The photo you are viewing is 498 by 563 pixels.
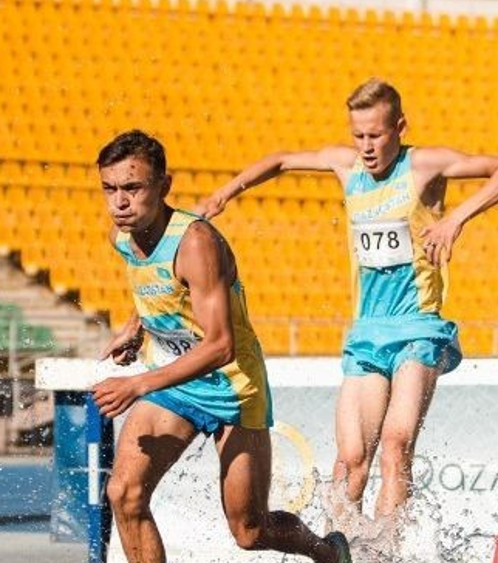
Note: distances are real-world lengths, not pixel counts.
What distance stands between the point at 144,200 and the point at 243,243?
79.4 ft

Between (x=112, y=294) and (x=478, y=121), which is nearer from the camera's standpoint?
(x=112, y=294)

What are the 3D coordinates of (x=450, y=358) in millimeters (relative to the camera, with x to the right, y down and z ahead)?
(820, 311, 9007)

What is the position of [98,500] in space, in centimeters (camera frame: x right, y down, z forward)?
(-74, 107, 1085)

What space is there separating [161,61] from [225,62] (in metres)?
1.16

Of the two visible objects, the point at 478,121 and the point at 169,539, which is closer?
the point at 169,539

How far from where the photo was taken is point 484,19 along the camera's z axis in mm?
39273

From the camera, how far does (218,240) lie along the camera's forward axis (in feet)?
24.2

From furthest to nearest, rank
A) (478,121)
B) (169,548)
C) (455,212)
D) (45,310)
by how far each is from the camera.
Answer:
(478,121), (45,310), (169,548), (455,212)

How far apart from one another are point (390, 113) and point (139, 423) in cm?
185

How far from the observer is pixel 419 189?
8685 mm

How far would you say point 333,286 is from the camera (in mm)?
30767

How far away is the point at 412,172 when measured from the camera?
8.74 meters

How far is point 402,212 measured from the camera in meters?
8.70

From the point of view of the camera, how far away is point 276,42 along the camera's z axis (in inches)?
1456

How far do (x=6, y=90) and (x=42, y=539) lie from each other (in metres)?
18.2

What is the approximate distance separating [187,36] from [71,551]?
22.2 m

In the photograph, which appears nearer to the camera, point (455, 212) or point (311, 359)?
point (455, 212)

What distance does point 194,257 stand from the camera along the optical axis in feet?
23.9

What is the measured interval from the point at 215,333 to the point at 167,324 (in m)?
0.38

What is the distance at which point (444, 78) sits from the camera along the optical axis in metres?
36.8

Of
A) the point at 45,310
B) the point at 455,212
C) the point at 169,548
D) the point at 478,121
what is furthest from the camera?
the point at 478,121

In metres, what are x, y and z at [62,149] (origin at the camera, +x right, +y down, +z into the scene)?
(-2.72, -1.93, 32.53)
